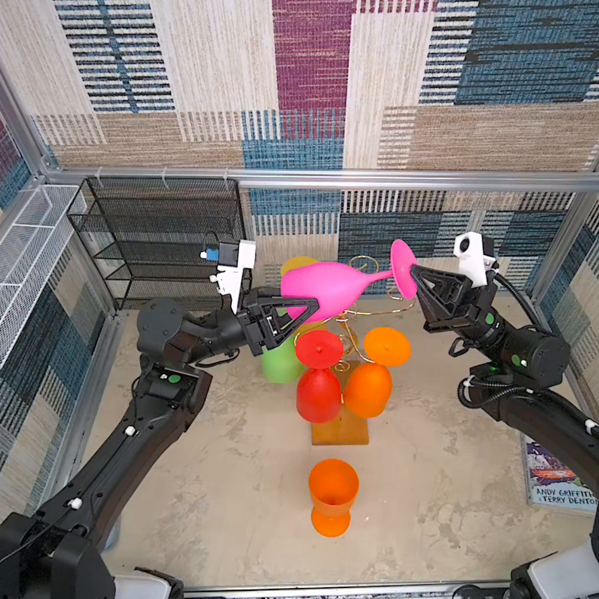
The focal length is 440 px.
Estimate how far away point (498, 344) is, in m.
0.611
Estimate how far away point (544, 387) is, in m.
0.558
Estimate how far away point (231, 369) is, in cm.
108.8
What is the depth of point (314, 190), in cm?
102.5
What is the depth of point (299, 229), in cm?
111.2
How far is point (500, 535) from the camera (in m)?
0.843
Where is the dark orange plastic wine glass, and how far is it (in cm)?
(334, 485), 79.6 cm
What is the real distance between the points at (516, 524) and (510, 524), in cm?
1.0
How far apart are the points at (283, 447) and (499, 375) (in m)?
0.494
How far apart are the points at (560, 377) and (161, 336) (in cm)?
49.3
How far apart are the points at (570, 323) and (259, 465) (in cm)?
85.1
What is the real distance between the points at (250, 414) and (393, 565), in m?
0.423
